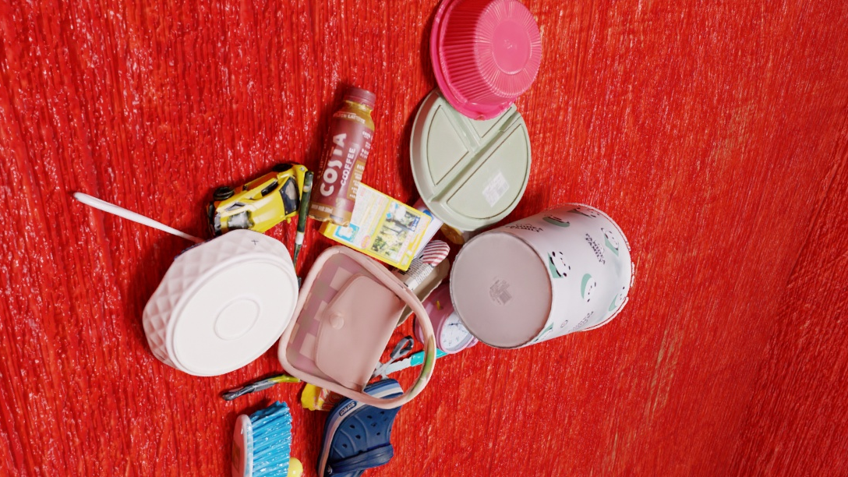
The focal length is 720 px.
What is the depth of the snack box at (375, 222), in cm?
100.0
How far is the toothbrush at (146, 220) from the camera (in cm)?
80.2
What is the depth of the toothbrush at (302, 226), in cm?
92.5
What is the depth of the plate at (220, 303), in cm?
87.8
